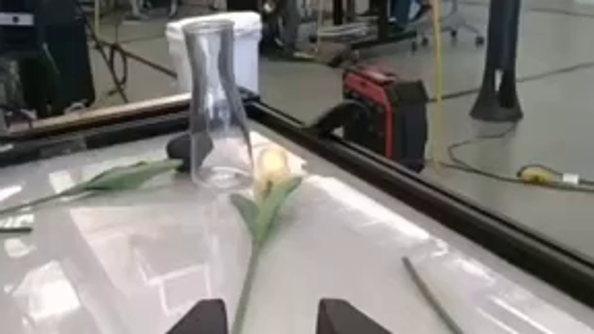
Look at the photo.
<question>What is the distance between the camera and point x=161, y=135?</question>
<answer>0.711m</answer>
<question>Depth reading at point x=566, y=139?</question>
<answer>2.814m</answer>
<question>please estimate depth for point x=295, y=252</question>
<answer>0.447m</answer>
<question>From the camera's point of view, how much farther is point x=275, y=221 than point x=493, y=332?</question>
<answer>0.129m</answer>
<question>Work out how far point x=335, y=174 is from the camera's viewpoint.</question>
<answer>0.572m</answer>
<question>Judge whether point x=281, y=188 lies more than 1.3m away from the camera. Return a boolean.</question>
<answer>false</answer>
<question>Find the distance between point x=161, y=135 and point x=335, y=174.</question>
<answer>0.229m</answer>
